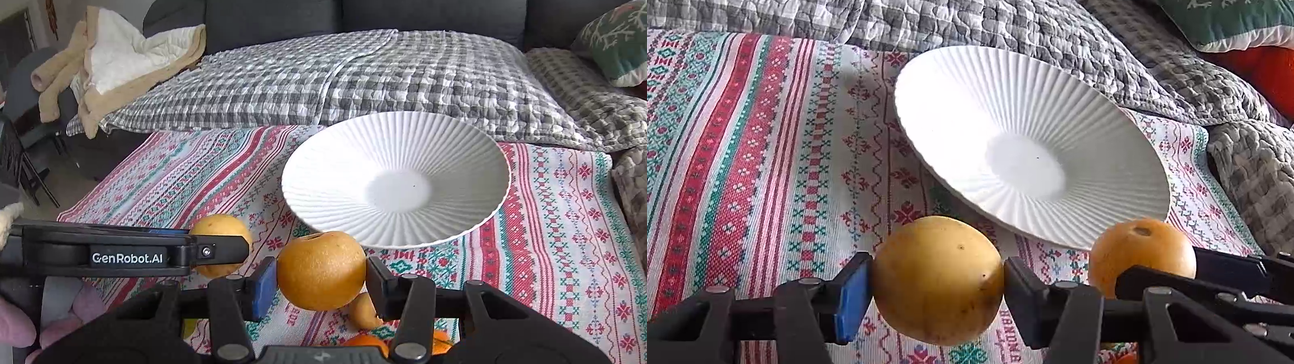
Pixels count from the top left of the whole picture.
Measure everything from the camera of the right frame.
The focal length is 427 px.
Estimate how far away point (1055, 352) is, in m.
0.071
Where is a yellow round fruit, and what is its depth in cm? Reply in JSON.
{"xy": [937, 279], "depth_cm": 12.9}
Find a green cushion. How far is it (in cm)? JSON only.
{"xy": [1236, 2], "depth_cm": 46.7}
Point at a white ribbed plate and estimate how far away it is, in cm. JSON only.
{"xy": [985, 100], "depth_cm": 33.2}
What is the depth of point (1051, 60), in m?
0.399
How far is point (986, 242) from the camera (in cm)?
14.4
